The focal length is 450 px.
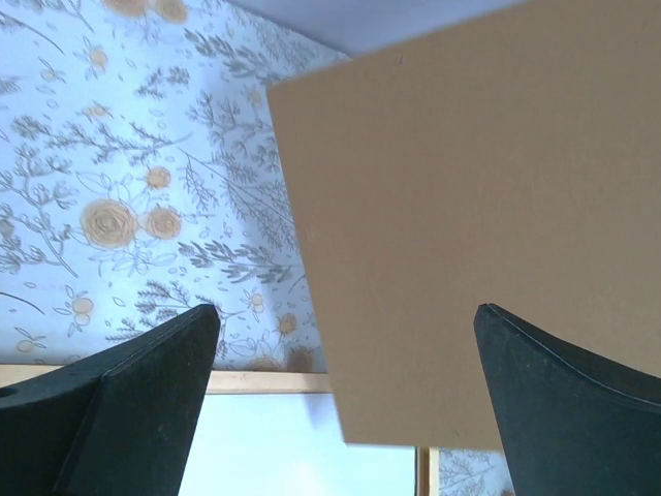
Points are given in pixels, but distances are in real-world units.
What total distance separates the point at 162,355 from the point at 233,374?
0.28 metres

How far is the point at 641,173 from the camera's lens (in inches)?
9.47

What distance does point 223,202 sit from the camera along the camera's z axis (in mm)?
407

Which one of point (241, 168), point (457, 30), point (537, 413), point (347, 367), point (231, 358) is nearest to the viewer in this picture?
point (537, 413)

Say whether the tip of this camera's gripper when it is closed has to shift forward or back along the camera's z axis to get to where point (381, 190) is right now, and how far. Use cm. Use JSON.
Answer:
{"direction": "forward", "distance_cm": 16.0}

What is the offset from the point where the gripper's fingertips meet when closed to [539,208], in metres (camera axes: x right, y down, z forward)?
(0.124, -0.045, 0.120)

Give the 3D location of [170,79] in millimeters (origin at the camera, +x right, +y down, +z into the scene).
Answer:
(-140, -149, 400)

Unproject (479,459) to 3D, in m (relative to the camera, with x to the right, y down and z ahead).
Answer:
(0.185, 0.261, 0.533)

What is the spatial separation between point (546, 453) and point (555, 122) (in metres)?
0.22

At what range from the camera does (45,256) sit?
0.33 m

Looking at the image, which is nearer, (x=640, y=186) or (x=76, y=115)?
(x=640, y=186)

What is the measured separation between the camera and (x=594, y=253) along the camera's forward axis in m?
0.26

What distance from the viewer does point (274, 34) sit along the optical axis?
471 mm

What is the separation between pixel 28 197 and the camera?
32.7 cm

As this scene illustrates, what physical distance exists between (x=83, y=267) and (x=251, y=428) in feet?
0.62

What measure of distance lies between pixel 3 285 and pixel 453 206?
30.8 cm

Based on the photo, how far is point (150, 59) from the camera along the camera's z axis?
39.3 centimetres

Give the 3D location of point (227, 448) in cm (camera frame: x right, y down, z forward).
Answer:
(-8.5, 16.8, 37.3)

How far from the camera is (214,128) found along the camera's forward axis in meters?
0.41

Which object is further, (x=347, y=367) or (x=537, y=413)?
(x=347, y=367)

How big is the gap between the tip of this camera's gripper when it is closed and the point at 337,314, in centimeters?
19.5

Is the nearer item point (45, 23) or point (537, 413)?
point (537, 413)

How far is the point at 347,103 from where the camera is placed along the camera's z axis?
30.7cm

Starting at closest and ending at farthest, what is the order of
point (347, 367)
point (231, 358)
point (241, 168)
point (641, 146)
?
point (641, 146) → point (347, 367) → point (231, 358) → point (241, 168)

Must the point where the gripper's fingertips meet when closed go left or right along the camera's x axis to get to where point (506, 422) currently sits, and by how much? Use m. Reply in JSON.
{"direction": "right", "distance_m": 0.042}

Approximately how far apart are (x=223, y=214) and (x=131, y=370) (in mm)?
321

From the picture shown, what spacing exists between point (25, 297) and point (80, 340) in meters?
0.05
